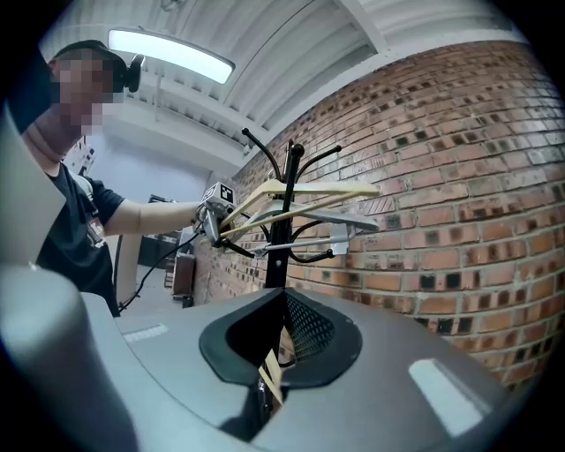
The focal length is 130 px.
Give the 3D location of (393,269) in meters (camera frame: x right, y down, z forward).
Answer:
(0.319, 0.130, 0.316)

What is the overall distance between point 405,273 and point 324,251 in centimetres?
29.3

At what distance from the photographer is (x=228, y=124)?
1.25 metres

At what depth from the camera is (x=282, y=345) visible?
53.0 cm

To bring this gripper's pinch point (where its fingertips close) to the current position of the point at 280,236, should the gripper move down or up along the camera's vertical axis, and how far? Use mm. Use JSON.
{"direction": "up", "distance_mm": 28}

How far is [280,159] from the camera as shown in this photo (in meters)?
0.96

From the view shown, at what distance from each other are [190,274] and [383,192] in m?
3.43

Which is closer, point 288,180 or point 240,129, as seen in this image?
point 288,180

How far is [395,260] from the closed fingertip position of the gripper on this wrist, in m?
0.40

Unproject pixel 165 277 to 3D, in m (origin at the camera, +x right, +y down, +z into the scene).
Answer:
(-3.307, 1.455, 2.824)

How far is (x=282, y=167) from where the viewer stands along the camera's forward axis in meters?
0.90

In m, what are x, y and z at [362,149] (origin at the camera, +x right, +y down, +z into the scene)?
(0.329, -0.321, 0.473)

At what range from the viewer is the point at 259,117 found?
4.357 feet

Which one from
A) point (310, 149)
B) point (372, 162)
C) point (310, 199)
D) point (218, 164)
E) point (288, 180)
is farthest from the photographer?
point (218, 164)

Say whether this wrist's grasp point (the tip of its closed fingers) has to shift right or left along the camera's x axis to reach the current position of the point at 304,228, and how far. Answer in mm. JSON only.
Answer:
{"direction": "right", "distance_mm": 64}

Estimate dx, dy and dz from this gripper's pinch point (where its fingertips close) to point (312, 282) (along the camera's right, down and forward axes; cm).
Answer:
(12.3, 18.0, 40.9)

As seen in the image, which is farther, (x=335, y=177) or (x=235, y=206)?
(x=335, y=177)

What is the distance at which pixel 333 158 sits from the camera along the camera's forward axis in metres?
0.58

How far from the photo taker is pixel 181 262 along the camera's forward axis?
240.5cm

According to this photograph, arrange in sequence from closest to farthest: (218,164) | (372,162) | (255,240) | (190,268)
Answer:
(372,162), (255,240), (218,164), (190,268)

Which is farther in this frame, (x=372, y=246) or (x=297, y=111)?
(x=297, y=111)

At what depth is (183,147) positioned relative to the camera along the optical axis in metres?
1.30

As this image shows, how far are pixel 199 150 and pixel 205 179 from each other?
371.9 centimetres

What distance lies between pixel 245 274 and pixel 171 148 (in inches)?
72.29

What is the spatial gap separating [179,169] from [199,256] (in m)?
3.45

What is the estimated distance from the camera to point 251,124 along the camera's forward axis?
4.492 ft

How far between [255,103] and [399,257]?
70.29 inches
